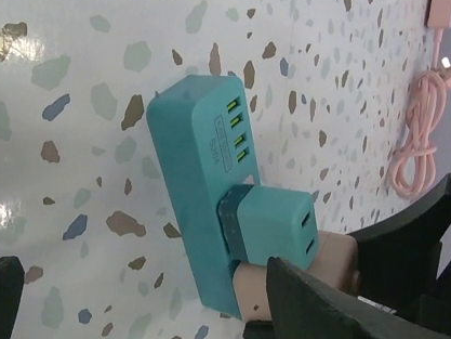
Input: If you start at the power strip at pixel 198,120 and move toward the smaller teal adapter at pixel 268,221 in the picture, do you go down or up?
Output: Down
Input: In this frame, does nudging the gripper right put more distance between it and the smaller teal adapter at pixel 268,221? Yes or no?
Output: No
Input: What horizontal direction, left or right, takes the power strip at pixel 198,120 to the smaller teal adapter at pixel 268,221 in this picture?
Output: Right
